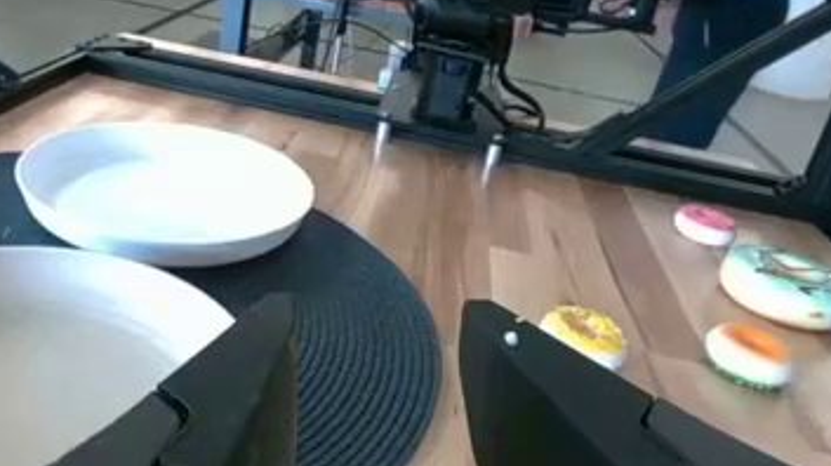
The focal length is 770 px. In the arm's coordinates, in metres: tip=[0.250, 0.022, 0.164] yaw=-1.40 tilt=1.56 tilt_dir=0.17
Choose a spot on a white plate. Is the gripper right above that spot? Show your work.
White plate: pixel (175, 196)
Going straight down, the gripper lands: below the picture
Gap right in the picture ≈ -0.097 m
Gap up in the picture ≈ 0.410 m
Picture right, in the arm's axes = (cos(yaw), sin(yaw)) = (cos(-1.40), sin(-1.40)) = (0.170, -0.985)
Picture up, in the arm's axes = (-sin(yaw), cos(yaw)) = (0.985, 0.170)
Move = gap right × picture right + gap up × picture up = -0.097 × (0.170, -0.985) + 0.410 × (0.985, 0.170) = (0.387, 0.165) m
Target = tip + move = (0.250, 0.022) + (0.387, 0.165) = (0.637, 0.187) m
Distance to move = √(0.387² + 0.165²) = 0.421 m
Lined up (within 0.02 m)? 0.421 ≥ 0.02, so no
